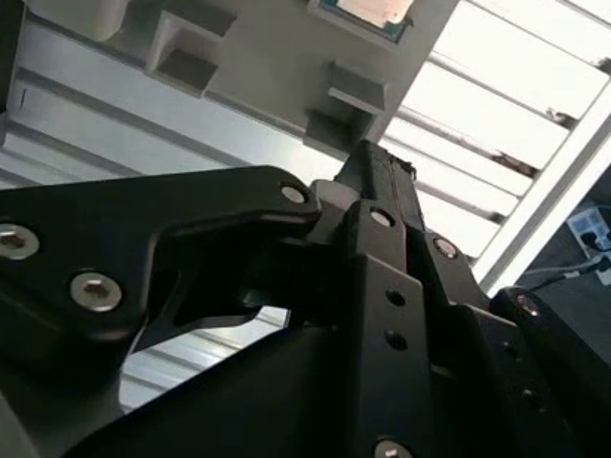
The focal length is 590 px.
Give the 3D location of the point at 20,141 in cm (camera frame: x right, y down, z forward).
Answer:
(-18.8, -5.8, 39.3)

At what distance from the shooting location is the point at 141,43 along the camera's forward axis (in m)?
0.345

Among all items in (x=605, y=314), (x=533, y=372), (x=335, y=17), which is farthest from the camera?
(x=605, y=314)

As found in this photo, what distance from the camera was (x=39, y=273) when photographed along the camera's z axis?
72 mm

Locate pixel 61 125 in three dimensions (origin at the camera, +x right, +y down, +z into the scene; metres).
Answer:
(-0.157, -0.067, 0.384)

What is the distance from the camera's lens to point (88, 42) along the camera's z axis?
352 millimetres

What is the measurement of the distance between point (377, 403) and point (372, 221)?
52 millimetres

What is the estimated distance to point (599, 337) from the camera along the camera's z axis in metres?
1.501

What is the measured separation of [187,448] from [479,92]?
32.5 centimetres

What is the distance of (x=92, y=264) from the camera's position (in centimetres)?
7.7

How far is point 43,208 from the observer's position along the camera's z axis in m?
0.082

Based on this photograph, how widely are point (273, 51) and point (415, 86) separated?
0.087 meters

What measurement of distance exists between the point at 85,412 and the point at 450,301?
0.063 m

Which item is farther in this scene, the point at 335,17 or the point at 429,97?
the point at 429,97

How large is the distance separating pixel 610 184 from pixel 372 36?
1.125 m

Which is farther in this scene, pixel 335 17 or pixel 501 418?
pixel 335 17

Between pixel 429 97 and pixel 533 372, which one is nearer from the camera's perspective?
pixel 533 372

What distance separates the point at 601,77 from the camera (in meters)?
0.335

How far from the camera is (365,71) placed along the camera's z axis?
0.339 meters

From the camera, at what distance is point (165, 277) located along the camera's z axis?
95 mm

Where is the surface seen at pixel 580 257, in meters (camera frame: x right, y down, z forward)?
(0.653, 0.067, 1.360)

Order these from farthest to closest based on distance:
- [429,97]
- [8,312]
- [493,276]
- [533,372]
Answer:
[493,276] → [429,97] → [533,372] → [8,312]

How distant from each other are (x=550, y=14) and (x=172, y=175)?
29.3cm
